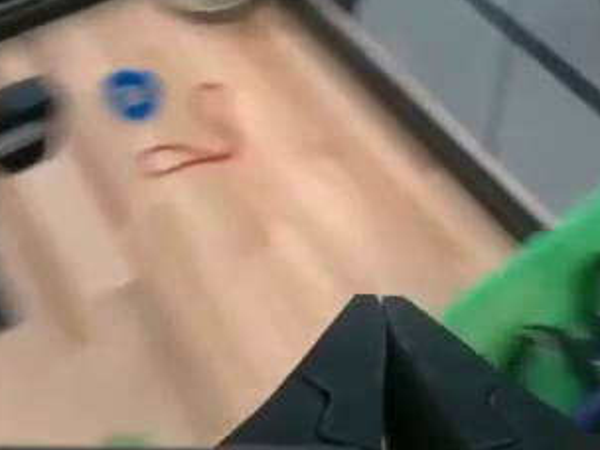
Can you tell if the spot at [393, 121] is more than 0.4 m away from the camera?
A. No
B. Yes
B
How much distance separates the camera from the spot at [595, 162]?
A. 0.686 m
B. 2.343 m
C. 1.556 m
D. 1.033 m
C
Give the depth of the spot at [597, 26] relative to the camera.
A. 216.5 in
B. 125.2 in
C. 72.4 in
C
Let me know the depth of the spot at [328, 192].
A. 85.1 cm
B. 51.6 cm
B
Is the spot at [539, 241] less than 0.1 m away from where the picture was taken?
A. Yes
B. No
B
